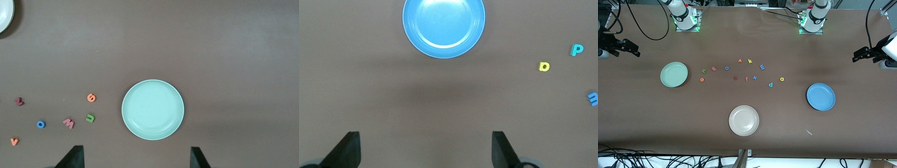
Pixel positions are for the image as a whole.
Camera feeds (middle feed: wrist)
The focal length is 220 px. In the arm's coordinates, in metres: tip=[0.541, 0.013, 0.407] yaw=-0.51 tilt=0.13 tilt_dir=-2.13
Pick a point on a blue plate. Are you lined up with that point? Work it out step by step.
Blue plate: at (443, 16)
Where the gripper would land: (437, 41)
Error right in the image ≈ 0.017 m
Error up in the image ≈ 0.063 m
Image right, in the arm's axes = (cos(yaw), sin(yaw)) = (cos(-0.51), sin(-0.51)) = (0.873, -0.488)
Image up, in the arm's axes = (-sin(yaw), cos(yaw)) = (0.488, 0.873)
Move = error right * image right + error up * image up = 0.017 * (0.873, -0.488) + 0.063 * (0.488, 0.873) = (0.046, 0.047) m
New position = tip + move = (0.541, 0.013) + (0.046, 0.047) = (0.587, 0.060) m
Distance to move = sqrt(0.046^2 + 0.047^2) = 0.066 m
Lined up (within 0.02 m)? 0.066 >= 0.02, so no
